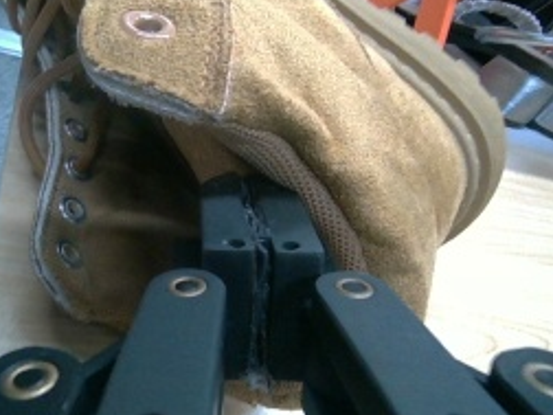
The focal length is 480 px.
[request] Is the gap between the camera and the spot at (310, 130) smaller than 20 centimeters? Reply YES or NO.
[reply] YES
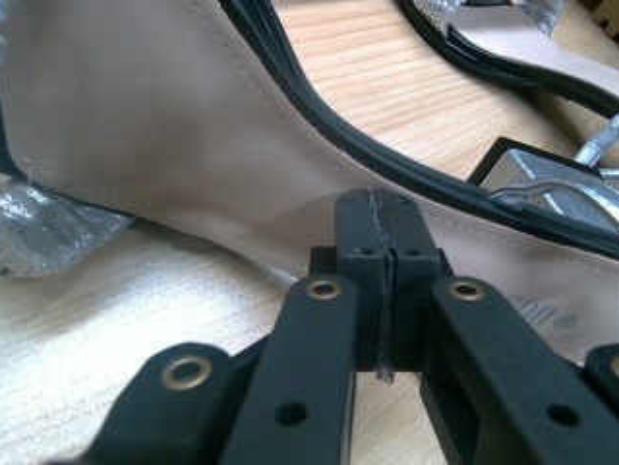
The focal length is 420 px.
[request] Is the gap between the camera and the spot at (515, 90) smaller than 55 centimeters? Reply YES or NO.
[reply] YES
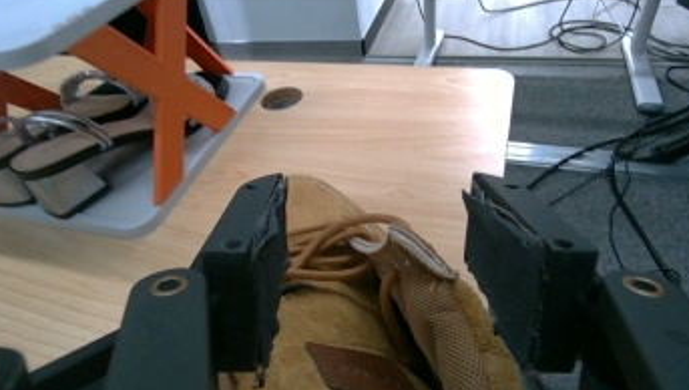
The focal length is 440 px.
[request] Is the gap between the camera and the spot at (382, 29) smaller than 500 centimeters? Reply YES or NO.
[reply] YES
